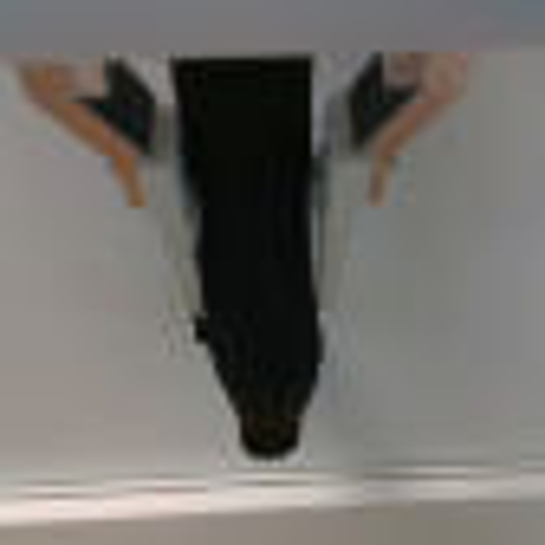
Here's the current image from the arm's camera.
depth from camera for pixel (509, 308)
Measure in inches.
17.7
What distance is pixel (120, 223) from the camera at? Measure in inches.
16.3
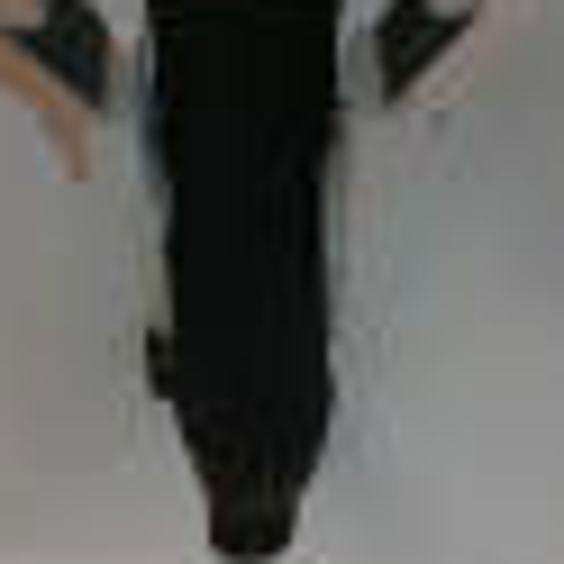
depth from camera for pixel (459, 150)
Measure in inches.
13.7
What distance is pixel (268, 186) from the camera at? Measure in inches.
7.2
